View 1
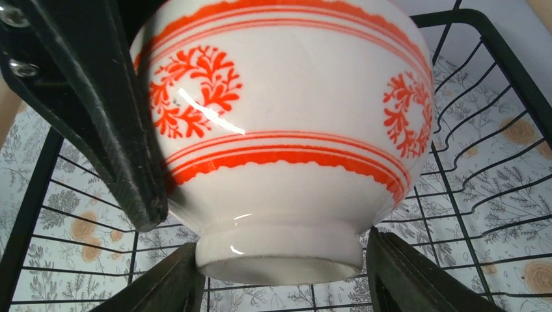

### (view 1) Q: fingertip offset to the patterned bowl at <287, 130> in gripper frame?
0.1 cm right, 5.0 cm up, 1.0 cm back

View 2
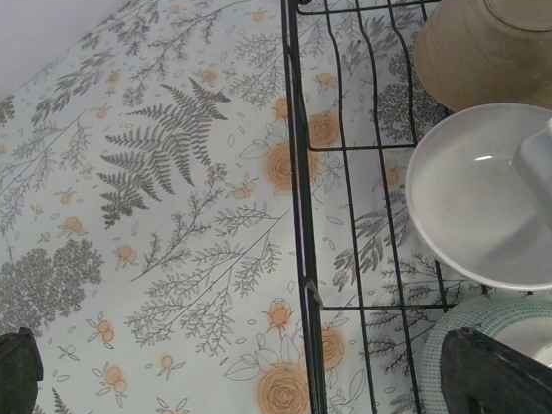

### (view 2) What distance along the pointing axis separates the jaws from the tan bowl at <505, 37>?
21.8 cm

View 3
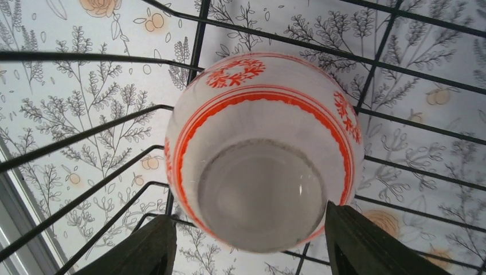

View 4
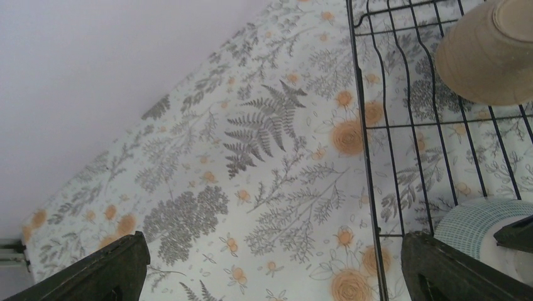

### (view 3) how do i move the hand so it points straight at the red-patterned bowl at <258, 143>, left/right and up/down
0.3 cm right, 3.2 cm up

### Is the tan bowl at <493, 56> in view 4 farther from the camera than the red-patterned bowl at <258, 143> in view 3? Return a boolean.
True

